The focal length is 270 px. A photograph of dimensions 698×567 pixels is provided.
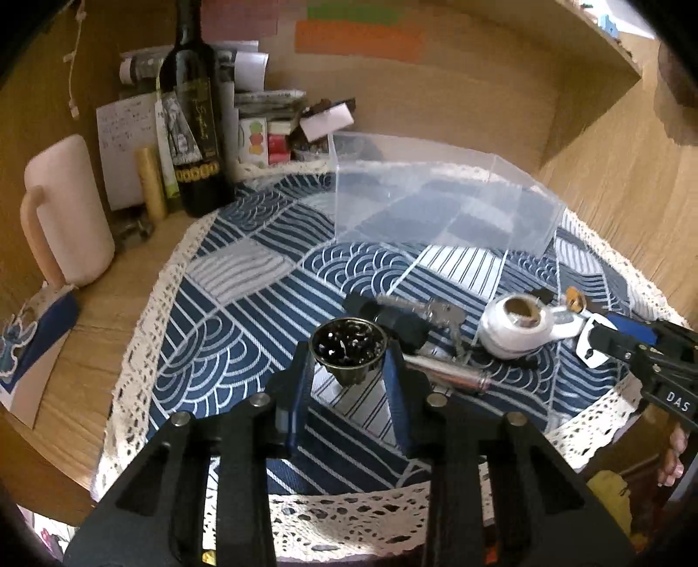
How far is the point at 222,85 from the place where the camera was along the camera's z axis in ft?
0.734

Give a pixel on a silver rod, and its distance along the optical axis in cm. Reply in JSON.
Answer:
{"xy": [449, 375], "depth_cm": 13.5}

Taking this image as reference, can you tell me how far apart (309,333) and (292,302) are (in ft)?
0.097

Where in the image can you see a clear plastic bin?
[441,196]

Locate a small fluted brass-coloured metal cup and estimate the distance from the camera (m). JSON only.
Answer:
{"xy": [349, 353], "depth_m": 0.121}

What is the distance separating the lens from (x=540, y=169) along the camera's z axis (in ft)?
1.438

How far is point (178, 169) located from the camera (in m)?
0.237

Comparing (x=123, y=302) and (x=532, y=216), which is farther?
(x=532, y=216)

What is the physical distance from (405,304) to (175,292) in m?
0.175

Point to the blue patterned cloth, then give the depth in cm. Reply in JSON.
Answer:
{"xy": [244, 332], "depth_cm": 15.4}

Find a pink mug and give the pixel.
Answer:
(66, 210)

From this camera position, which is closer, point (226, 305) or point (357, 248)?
point (226, 305)

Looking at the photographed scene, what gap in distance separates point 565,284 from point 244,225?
13.90 inches

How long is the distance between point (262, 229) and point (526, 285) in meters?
0.265

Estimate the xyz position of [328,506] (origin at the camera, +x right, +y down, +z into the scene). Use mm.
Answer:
(-9, 98, 86)

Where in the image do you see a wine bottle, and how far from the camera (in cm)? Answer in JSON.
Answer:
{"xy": [194, 118], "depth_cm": 20.4}

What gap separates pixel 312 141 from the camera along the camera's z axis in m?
0.341

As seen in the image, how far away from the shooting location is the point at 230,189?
0.983 feet

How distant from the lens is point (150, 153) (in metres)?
0.230

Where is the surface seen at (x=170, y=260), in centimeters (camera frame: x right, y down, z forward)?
(-16.6, -2.0, 21.1)

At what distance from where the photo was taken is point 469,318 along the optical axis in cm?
18.5

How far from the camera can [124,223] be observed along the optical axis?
25.9 centimetres

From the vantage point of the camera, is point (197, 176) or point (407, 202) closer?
point (407, 202)
